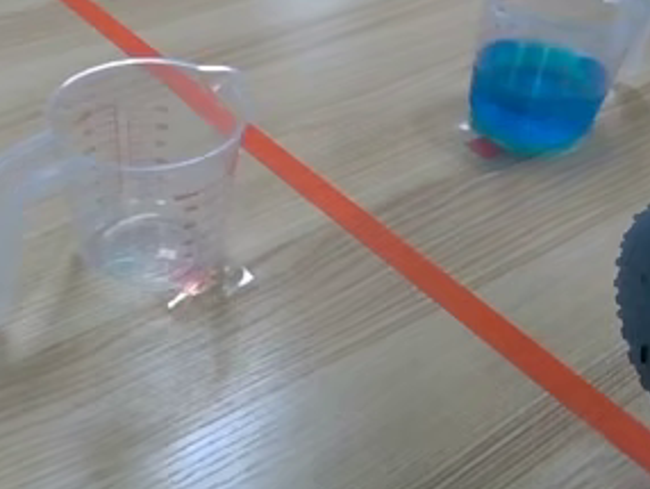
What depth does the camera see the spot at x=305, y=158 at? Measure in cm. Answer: 53.1
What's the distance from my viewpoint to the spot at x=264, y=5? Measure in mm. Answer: 681
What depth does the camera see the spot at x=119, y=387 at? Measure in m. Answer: 0.383
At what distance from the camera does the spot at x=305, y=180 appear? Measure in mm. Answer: 515
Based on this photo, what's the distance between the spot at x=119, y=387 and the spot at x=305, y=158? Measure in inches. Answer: 8.0
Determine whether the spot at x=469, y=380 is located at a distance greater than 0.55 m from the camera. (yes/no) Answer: no
